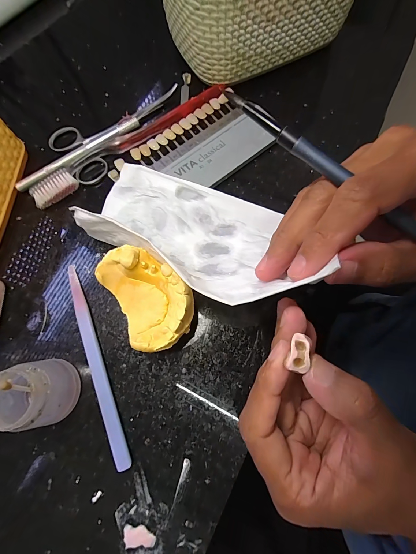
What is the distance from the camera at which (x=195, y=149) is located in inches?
8.84

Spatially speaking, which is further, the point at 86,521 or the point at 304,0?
the point at 304,0

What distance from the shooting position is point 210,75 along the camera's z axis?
0.762 feet

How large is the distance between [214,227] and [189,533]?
0.632ft

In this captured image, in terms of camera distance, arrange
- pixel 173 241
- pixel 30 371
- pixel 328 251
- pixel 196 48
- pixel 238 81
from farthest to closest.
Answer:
1. pixel 238 81
2. pixel 196 48
3. pixel 173 241
4. pixel 30 371
5. pixel 328 251

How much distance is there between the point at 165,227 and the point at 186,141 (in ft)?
0.278

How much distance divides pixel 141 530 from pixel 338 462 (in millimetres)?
118

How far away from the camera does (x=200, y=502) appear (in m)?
0.155

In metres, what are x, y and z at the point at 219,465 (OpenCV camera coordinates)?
(0.007, 0.114, 0.160)

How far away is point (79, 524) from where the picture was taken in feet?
0.505

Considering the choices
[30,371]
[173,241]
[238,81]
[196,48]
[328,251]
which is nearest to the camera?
[328,251]

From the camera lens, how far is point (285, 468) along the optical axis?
125 mm

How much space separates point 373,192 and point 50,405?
195 mm

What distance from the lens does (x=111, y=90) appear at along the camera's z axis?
0.468 metres

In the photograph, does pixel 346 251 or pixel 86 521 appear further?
pixel 86 521

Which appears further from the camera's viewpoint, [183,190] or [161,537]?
[183,190]

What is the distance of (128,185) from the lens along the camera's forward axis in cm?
21.3

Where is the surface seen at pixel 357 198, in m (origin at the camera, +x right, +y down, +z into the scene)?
(0.061, -0.032, 0.108)

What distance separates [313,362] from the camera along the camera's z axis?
12.0cm

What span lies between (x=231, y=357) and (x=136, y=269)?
3.43 inches

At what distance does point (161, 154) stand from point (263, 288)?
156 millimetres

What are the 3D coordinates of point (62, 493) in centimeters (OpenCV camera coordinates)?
(-8.8, 13.0, 15.9)

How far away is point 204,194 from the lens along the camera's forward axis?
0.685ft
